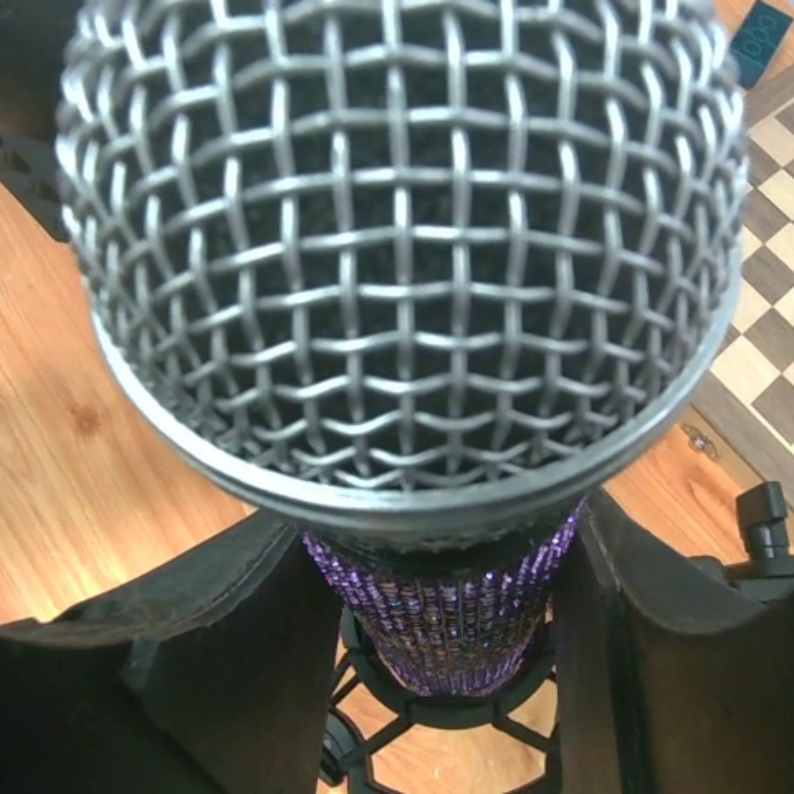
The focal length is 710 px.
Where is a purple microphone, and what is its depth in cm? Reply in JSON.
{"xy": [401, 194], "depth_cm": 4.9}
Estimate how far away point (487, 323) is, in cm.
5.3
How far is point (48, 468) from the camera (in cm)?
34.1
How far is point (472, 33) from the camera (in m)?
0.047
